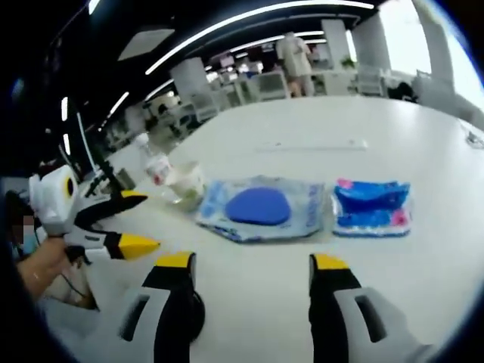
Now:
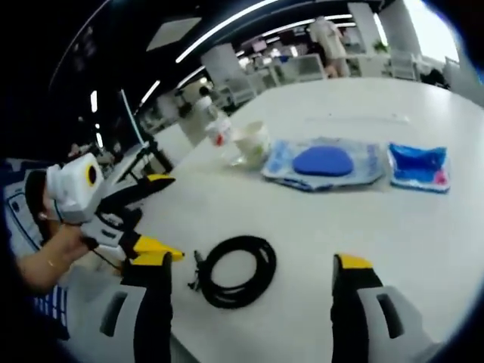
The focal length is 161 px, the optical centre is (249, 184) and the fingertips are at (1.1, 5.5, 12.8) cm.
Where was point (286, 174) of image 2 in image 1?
[218, 221]
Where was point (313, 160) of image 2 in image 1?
[247, 206]
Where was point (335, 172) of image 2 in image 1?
[269, 220]
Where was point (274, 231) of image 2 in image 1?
[203, 283]
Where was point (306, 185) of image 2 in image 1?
[236, 236]
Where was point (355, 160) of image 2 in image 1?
[293, 206]
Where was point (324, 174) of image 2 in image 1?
[256, 222]
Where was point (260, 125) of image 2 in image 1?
[193, 166]
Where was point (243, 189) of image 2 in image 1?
[179, 233]
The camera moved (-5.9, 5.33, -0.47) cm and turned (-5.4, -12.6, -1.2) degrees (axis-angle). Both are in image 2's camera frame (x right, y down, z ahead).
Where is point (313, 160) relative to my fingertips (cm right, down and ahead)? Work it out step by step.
Match in image 1: (247, 206)
Lens distortion: too large to triangulate
Depth ≈ 26.6 cm
Right of the camera ≈ 11.2 cm
Down from the camera ≈ -4.3 cm
From the fingertips = (right, down, depth) - fingertips = (11.2, -4.3, 26.6) - (1.1, 5.5, 12.8) = (10.1, -9.8, 13.8) cm
Is that point where the fingertips would close? no
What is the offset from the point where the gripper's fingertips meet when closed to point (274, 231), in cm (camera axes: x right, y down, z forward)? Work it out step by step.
Match in image 1: (203, 283)
Lens distortion: too large to triangulate
Depth ≈ 21.6 cm
Right of the camera ≈ 3.5 cm
Down from the camera ≈ 6.5 cm
From the fingertips = (right, down, depth) - fingertips = (3.5, 6.5, 21.6) - (1.1, 5.5, 12.8) = (2.4, 1.0, 8.8) cm
Is that point where the fingertips would close? no
